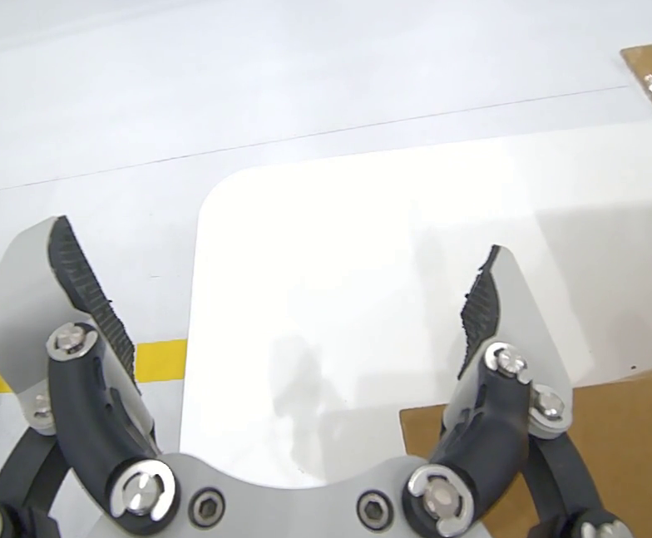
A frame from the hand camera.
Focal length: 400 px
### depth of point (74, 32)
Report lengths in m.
1.596 metres, roughly.

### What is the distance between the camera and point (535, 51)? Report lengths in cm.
It's roughly 132.2 centimetres from the lens.

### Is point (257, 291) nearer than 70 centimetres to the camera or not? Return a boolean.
True

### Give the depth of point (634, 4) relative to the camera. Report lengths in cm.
139.3 centimetres from the camera.

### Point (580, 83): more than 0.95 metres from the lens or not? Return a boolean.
True

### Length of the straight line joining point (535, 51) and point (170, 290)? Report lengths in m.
Just about 1.406 metres.

